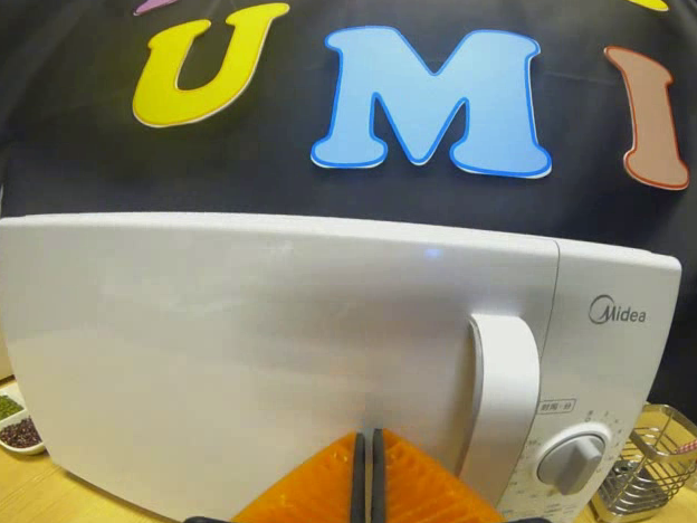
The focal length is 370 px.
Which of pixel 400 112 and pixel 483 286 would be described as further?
pixel 400 112

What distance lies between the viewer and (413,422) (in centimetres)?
12.4

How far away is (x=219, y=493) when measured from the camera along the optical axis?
0.466 ft

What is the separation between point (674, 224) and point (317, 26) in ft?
2.197

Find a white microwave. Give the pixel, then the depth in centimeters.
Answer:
(276, 343), 12.7 centimeters

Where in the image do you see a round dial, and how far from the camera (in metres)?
[572, 457], 0.110 metres

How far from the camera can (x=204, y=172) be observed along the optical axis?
0.526 m

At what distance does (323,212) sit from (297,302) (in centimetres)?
38.1

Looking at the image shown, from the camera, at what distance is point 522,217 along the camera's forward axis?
0.436m

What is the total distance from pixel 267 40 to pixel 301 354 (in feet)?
2.066

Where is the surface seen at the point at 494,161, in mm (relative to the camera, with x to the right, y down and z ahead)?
(190, -156, 443)

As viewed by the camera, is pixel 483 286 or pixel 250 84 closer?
pixel 483 286

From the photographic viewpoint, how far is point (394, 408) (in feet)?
0.408

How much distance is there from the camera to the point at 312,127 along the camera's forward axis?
1.629 ft

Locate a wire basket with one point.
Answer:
(645, 466)

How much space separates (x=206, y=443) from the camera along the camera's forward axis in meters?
0.138

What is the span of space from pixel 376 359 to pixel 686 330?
55.7 cm

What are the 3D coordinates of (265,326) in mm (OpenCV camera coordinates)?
(-30, 26, 127)

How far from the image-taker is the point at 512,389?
0.097 metres

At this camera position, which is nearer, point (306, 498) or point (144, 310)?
point (306, 498)
